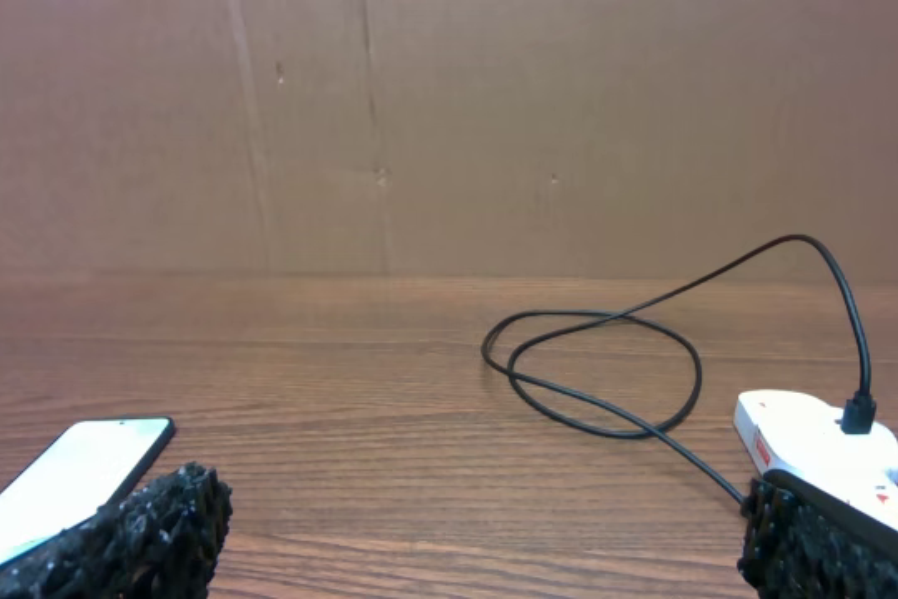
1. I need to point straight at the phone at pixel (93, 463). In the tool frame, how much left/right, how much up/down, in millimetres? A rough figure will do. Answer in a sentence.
Go 266 millimeters left and 175 millimeters down.
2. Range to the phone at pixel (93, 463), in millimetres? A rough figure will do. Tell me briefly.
Approximately 353 millimeters.
